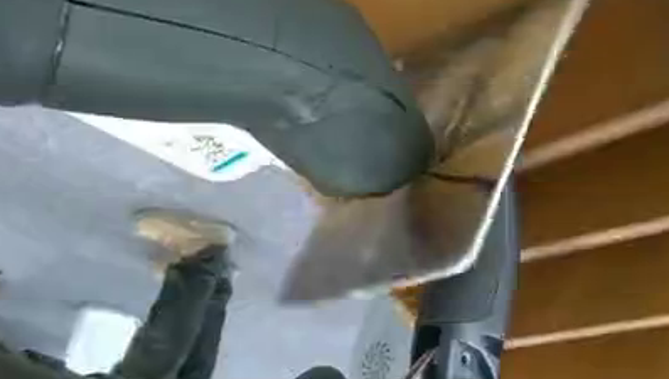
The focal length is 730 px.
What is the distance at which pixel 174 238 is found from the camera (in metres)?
2.199

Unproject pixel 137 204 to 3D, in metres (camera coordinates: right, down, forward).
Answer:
(-0.527, 0.045, 2.041)

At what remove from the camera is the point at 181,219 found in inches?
81.63

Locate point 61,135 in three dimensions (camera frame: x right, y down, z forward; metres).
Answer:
(-0.629, -0.121, 1.780)

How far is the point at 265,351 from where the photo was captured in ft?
10.044

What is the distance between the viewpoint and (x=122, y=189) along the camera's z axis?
197.4cm

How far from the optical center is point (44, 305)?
289.8 centimetres

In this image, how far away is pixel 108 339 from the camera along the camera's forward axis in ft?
9.159

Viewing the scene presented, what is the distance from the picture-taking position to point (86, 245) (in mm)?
2317

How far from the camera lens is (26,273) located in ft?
8.534

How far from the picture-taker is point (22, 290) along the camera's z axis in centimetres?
277.0

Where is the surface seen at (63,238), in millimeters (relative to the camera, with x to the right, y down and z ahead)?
(-819, 154, 2306)
